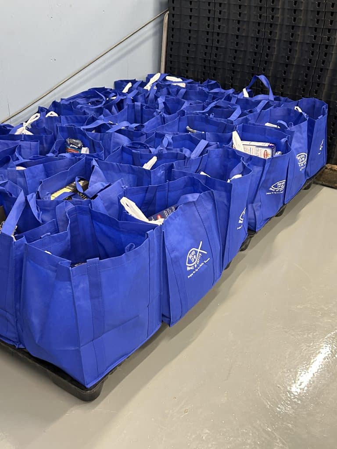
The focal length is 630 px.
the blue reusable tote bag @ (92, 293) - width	1.2 feet
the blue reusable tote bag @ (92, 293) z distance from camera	4.9 feet
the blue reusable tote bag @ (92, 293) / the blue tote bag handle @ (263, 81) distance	5.5 feet
